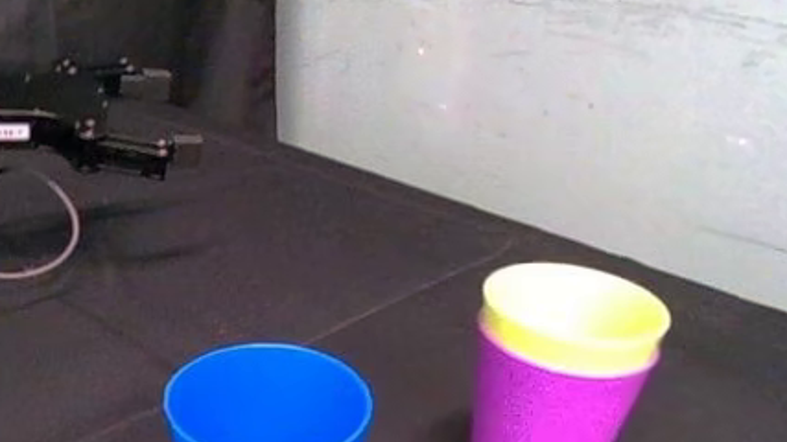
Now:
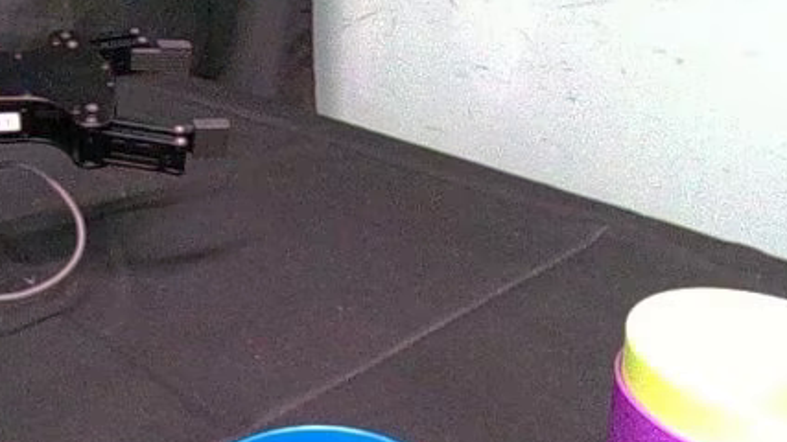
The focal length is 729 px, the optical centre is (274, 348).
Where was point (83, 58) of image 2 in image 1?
[82, 82]
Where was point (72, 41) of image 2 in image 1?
[72, 68]
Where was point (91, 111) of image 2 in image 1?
[89, 125]
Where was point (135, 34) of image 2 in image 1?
[124, 63]
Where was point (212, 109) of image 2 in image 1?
[187, 131]
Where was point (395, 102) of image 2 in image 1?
[349, 133]
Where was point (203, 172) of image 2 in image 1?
[178, 185]
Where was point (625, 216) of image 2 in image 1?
[533, 232]
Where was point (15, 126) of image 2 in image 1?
[25, 135]
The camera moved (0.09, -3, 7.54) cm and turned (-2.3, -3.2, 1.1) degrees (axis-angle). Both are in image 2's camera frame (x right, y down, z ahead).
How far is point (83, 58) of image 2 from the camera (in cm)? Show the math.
In image 1: (82, 82)
Lens distortion: small
Corrected for the turn = (82, 82) rotated by (2.3, 3.2, -1.1) degrees = (117, 56)
Shift in x = 117 − 83 = 34 px
Pixels from centre = 117 − 274 = -157 px
Depth = (focal length × move right − pixels from centre × move ahead) ÷ shift = (729 × 0.09 − (-157) × 7.54) ÷ 34 = (65.61 − (-1183.78)) ÷ 34 = 1249.39 ÷ 34 = 36.7 cm
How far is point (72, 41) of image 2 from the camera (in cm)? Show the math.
In image 1: (72, 68)
Lens distortion: small
Corrected for the turn = (72, 68) rotated by (2.3, 3.2, -1.1) degrees = (107, 42)
Shift in x = 107 − 72 = 35 px
Pixels from centre = 107 − 274 = -167 px
Depth = (focal length × move right − pixels from centre × move ahead) ÷ shift = (729 × 0.09 − (-167) × 7.54) ÷ 35 = (65.61 − (-1259.18)) ÷ 35 = 1324.79 ÷ 35 = 37.9 cm
